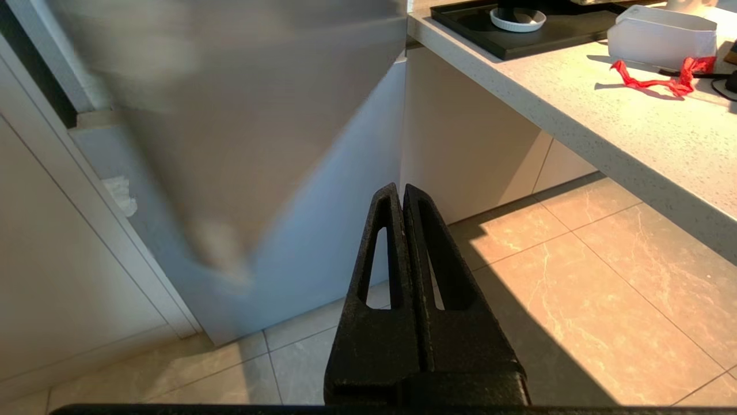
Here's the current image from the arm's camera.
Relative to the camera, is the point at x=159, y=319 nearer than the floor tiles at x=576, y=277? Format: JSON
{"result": true}

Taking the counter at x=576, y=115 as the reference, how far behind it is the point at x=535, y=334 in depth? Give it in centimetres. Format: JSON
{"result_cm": 71.8}

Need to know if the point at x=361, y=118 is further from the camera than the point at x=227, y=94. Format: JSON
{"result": true}

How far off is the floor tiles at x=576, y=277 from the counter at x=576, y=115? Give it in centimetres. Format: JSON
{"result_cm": 106.9}

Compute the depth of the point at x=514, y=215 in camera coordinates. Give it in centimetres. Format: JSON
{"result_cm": 159.2}

